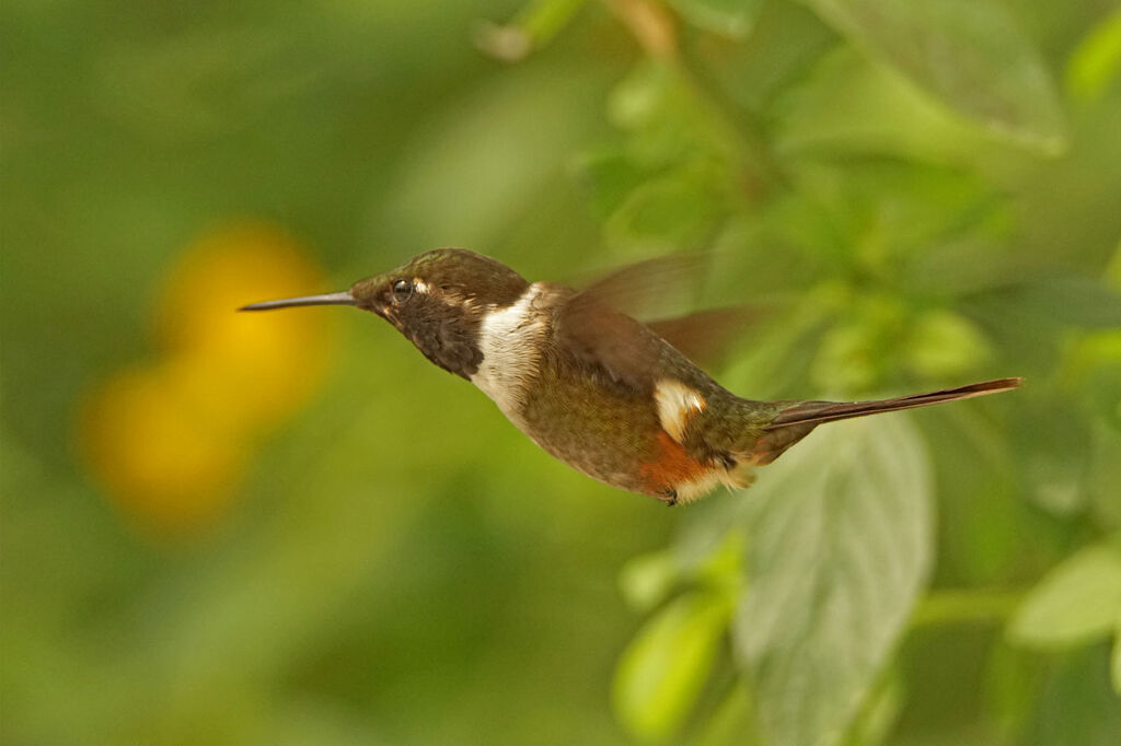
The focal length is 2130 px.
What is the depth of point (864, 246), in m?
0.302
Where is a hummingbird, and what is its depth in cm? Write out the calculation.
Pixel: (593, 372)
Edges: (251, 305), (1008, 388)
Apparent size = √((1008 - 251)² + (388 - 305)²) = 762 px
Real size ≈ 8.0 cm
Depth = focal length · real size / apparent size = 2130 · 8.0 / 762 = 22.4 cm
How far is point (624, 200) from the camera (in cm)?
29.2
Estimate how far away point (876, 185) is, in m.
0.300
